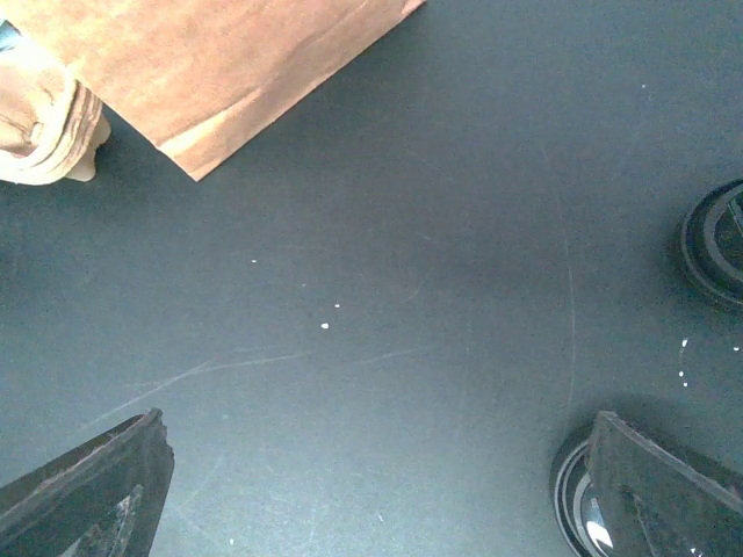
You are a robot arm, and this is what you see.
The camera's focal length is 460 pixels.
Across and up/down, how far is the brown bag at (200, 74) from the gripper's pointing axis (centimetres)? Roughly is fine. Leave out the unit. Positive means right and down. (-12, -6)
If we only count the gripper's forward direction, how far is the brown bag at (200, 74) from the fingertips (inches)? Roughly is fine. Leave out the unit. 10
